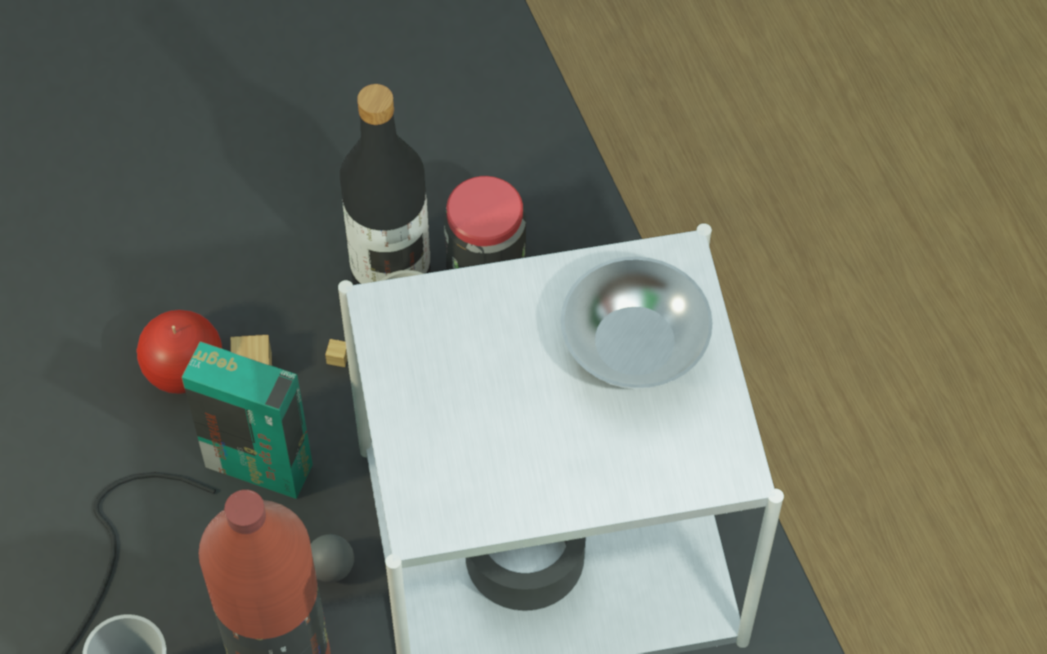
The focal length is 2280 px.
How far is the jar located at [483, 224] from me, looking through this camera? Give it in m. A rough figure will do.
About 2.1 m
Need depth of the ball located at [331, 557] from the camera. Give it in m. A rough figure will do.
About 2.0 m
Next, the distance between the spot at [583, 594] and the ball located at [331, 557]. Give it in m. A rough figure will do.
About 0.2 m
